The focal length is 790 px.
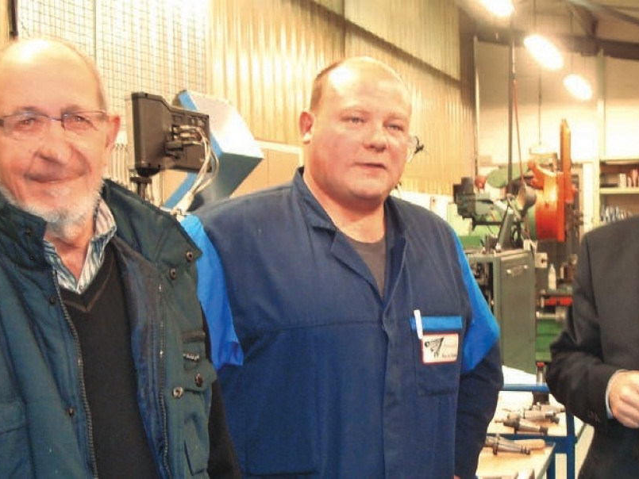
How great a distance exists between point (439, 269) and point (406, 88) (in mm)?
423

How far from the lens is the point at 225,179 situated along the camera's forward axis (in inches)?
94.6

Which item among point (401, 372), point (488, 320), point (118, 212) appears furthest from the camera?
point (488, 320)

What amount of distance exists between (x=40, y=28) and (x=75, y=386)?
10.7 feet

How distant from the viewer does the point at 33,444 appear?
112 cm

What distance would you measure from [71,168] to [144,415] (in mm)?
401

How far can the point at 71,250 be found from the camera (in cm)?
132

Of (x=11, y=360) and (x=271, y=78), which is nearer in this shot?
(x=11, y=360)

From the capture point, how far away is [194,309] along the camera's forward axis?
4.44 feet

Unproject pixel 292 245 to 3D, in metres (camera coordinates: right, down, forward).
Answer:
(-0.06, 0.01, 1.67)

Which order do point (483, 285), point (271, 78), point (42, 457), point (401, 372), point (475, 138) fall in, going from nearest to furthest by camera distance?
1. point (42, 457)
2. point (401, 372)
3. point (483, 285)
4. point (271, 78)
5. point (475, 138)

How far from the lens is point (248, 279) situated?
5.37 feet

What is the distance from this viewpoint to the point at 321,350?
1595 mm

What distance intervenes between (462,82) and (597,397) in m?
10.7

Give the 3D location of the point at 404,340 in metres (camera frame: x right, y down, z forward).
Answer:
(0.18, 0.21, 1.66)

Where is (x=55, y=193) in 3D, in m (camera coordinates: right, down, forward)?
(-0.40, -0.07, 1.26)

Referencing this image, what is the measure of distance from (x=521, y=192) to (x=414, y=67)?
4171mm

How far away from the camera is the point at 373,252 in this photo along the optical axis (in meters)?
1.77

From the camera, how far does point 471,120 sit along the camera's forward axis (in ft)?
38.9

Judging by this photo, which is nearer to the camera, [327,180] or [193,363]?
[193,363]

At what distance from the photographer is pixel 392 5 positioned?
28.6ft

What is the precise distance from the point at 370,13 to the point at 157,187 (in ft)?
20.3

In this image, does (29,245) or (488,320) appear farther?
(488,320)
